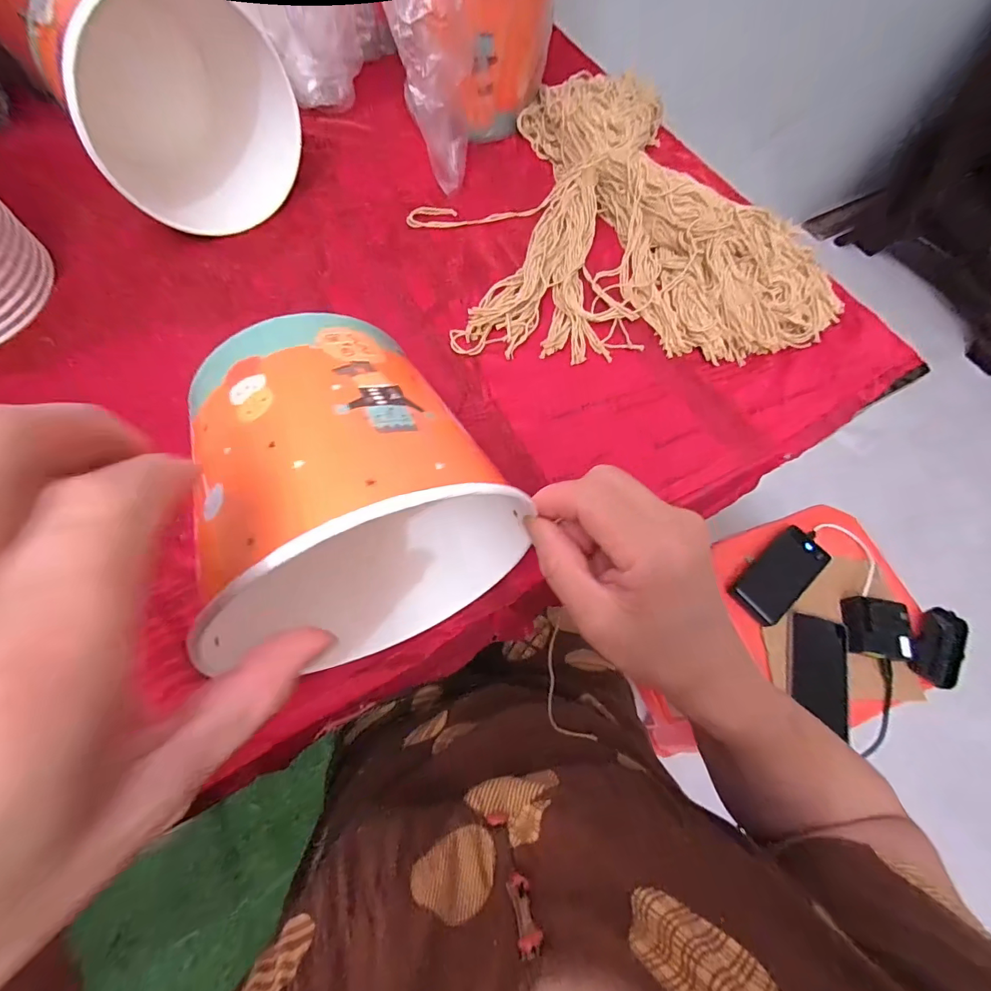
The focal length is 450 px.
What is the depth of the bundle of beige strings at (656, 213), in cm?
44.6
